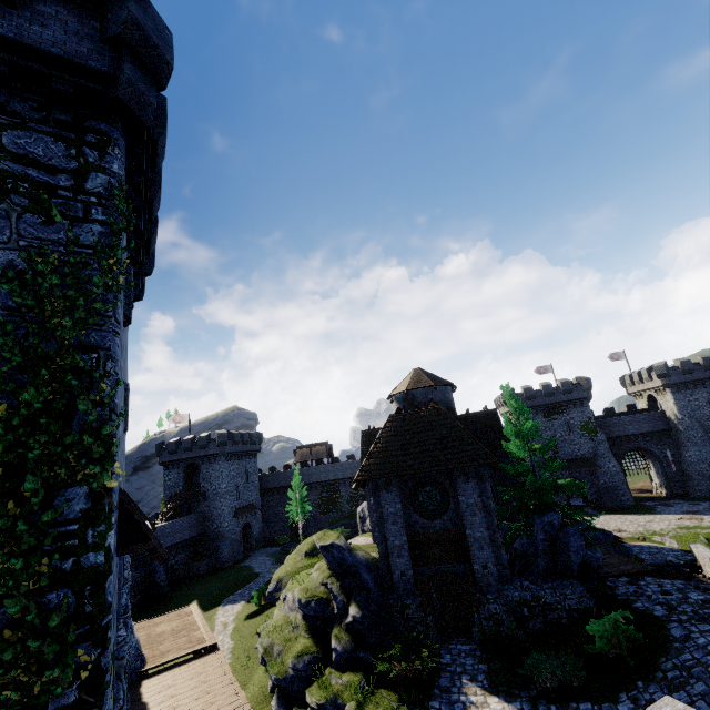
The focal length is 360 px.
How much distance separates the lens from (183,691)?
402 inches

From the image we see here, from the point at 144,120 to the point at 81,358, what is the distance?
19.4 feet

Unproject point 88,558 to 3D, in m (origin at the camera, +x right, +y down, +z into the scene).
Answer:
(-4.22, 3.22, 5.61)

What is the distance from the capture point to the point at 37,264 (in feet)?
20.8

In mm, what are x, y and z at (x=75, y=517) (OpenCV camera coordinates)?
(-4445, 2590, 5656)

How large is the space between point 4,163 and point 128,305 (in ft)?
11.8

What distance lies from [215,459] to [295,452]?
15892 mm

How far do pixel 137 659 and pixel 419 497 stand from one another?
12597 millimetres

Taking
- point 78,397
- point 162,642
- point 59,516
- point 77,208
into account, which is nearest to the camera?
point 59,516

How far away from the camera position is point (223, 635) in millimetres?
25938

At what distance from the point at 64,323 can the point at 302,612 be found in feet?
59.1

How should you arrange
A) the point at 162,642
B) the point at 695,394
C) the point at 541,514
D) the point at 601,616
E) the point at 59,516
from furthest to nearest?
the point at 695,394 → the point at 541,514 → the point at 601,616 → the point at 162,642 → the point at 59,516

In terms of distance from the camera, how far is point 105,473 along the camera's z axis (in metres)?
6.03

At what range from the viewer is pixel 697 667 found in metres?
11.0

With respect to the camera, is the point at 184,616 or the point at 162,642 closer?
the point at 162,642

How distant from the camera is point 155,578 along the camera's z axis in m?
38.9

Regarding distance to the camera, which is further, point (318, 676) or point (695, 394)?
point (695, 394)

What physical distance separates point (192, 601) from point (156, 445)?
24107 mm

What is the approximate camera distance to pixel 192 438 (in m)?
51.1

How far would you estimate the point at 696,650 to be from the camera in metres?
11.5

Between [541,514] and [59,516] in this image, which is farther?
[541,514]

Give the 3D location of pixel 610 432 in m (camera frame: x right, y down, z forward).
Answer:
(36.74, 11.08, 51.00)

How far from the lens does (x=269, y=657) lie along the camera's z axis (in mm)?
17016
